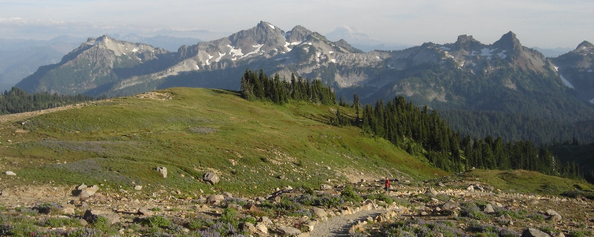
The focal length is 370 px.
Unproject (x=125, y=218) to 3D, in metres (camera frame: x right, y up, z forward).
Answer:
(-9.07, -5.28, 19.62)

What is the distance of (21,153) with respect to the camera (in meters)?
34.3

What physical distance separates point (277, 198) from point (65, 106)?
5389 cm

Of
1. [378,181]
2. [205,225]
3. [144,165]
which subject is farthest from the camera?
[378,181]

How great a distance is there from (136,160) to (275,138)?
1129 inches

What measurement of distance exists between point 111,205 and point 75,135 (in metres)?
30.3

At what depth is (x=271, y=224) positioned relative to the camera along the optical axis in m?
20.3

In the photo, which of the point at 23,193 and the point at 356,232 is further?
the point at 23,193

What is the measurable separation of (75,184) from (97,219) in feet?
43.0

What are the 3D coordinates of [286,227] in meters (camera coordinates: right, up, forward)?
(-0.57, -5.79, 19.75)

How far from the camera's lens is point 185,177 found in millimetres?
35656

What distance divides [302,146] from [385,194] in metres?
30.9

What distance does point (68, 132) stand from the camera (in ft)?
162

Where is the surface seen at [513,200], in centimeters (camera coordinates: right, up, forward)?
(2174, -823, 3731)

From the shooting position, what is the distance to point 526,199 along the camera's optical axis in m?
39.5

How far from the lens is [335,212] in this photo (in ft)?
79.2

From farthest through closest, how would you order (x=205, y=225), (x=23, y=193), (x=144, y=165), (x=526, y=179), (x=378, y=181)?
(x=526, y=179) → (x=378, y=181) → (x=144, y=165) → (x=23, y=193) → (x=205, y=225)

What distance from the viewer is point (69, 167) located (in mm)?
31484

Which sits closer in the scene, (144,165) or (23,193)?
(23,193)

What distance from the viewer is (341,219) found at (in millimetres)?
23125

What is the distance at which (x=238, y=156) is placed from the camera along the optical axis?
1845 inches

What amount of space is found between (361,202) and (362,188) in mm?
9907

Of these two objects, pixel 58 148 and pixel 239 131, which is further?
pixel 239 131
